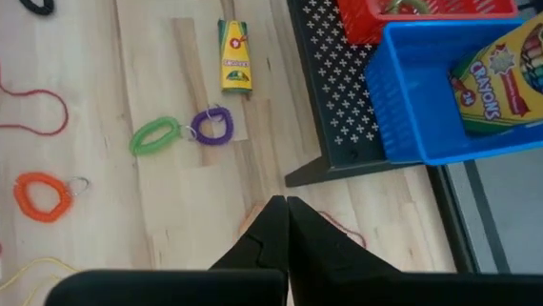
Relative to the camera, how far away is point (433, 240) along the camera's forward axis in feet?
1.409

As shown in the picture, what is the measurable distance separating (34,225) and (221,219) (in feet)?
0.636

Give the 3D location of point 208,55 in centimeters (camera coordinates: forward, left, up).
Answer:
(40.1, 8.3, 12.7)

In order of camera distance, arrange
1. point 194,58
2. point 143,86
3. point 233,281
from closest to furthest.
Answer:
point 233,281 → point 143,86 → point 194,58

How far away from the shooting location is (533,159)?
1.697m

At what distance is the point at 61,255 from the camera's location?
0.307 meters

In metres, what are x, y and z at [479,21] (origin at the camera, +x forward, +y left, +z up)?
(0.264, -0.175, 0.111)

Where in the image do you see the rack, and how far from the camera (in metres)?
(340, 95), 0.279 metres

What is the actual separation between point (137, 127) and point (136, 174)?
0.057 metres

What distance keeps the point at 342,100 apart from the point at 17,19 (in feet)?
1.257

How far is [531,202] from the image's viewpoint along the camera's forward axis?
63.86 inches

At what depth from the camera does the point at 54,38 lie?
35.4 centimetres

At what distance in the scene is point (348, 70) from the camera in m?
0.288

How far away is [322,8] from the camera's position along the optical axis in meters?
0.297

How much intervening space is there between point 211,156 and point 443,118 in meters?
0.253

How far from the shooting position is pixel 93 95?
1.153 feet

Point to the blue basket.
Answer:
[415,106]

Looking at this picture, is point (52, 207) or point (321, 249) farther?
point (52, 207)

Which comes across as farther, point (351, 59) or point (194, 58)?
point (194, 58)
